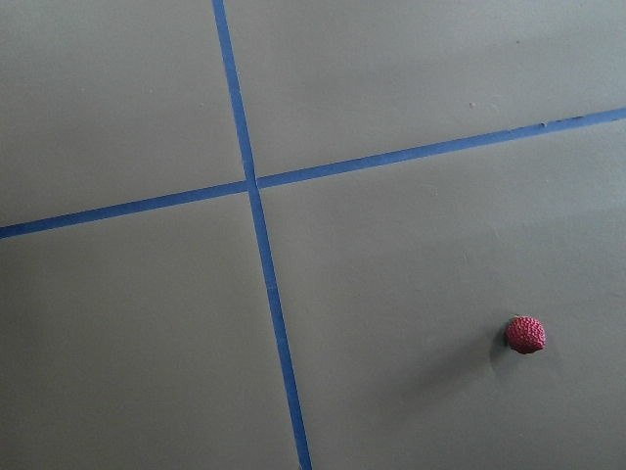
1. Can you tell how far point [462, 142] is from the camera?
approximately 0.403 meters
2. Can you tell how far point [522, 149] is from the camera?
approximately 0.402 meters
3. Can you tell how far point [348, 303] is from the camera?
approximately 0.397 meters
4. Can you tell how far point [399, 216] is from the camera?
approximately 0.400 meters
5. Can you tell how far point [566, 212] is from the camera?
approximately 0.400 meters
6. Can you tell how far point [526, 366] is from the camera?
approximately 0.394 meters
